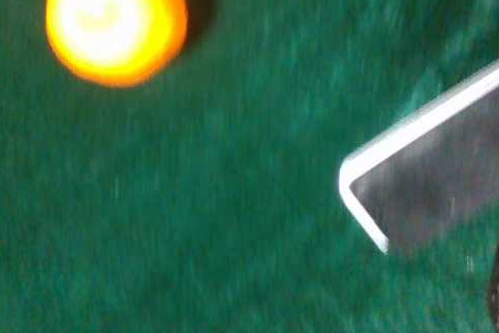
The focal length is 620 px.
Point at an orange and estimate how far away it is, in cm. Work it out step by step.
Position in the image: (116, 0)
Opposite edges: (46, 12), (186, 12)
Apparent size = 186 − 46 = 140 px
Physical size ≈ 7.4 cm
Distance from the camera = focal length × physical size ÷ apparent size = 620 × 7.4 ÷ 140 = 32.8 cm
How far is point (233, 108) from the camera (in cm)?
38.2
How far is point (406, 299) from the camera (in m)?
0.386
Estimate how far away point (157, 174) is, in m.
0.393
